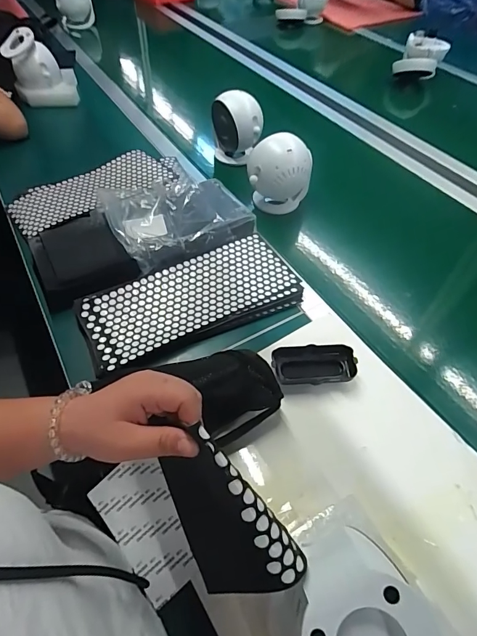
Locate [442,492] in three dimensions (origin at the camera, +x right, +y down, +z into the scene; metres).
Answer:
(0.232, 0.199, 0.437)

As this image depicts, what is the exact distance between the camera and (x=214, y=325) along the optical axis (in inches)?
22.08

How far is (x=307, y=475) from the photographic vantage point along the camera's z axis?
17.86 inches

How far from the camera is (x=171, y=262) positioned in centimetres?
61.9

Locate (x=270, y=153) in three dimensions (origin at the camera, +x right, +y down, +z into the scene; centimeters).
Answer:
(5.6, -28.8, 67.3)

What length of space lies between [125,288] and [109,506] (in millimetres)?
306

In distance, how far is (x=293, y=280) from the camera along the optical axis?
622 millimetres

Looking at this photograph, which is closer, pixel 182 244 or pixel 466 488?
pixel 466 488

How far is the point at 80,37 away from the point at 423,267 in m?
1.449

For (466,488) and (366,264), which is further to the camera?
(366,264)

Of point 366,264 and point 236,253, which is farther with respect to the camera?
point 366,264

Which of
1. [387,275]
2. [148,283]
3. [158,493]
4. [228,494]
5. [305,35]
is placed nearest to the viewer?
[228,494]

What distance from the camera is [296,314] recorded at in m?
0.597

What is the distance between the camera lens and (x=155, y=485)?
1.330ft

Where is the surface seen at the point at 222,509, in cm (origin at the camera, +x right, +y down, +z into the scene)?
(-1.1, 13.4, 26.8)

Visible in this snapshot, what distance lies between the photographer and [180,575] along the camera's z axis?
387 millimetres

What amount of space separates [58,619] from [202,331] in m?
0.384

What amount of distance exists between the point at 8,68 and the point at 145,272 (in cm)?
81.8

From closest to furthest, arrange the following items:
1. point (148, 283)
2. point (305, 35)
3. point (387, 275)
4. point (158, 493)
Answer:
1. point (158, 493)
2. point (148, 283)
3. point (387, 275)
4. point (305, 35)

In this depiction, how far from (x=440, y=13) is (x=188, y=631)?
114.88 inches

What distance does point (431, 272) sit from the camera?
0.972m

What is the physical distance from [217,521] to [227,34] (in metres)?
1.567

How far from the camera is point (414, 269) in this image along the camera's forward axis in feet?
3.318
